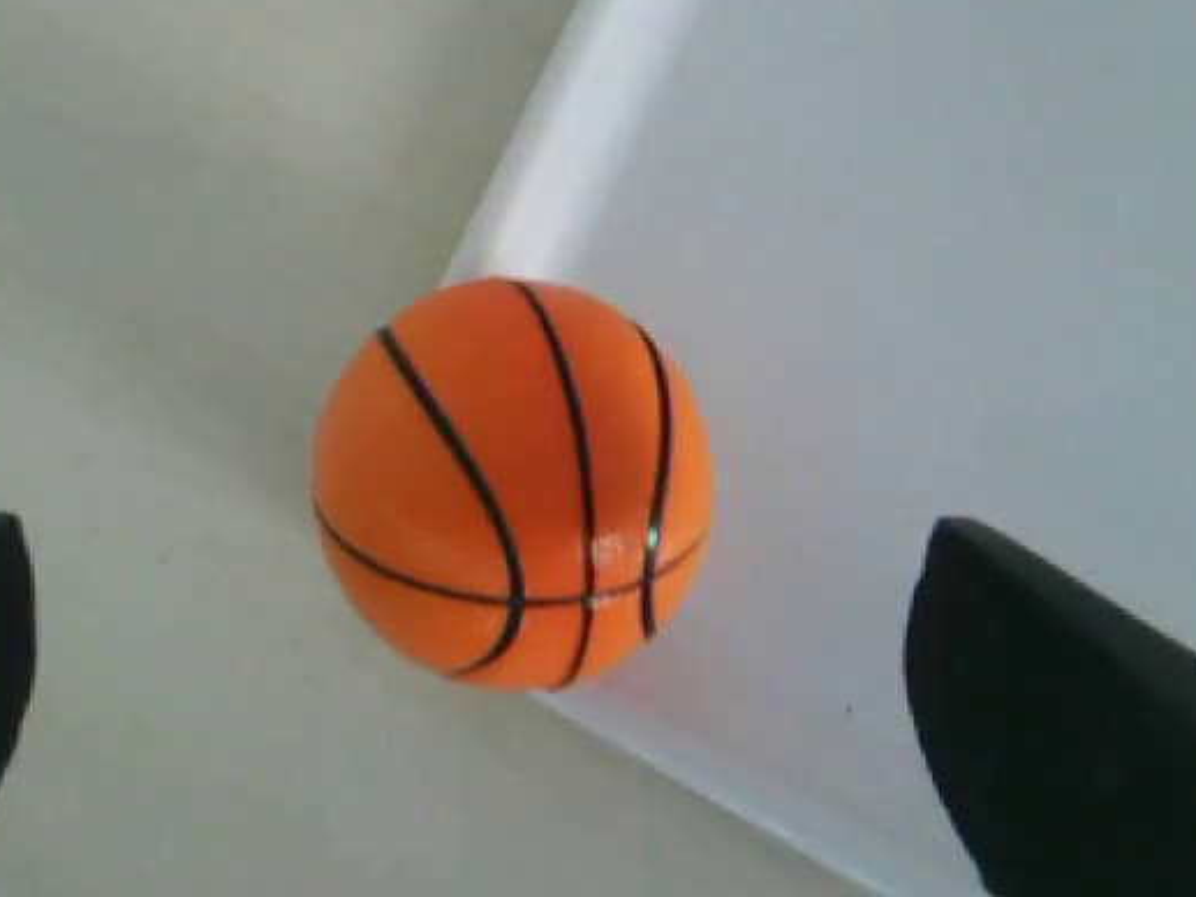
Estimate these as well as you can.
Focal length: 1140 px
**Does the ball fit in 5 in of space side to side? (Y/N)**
Y

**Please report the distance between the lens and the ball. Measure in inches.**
5.6 in

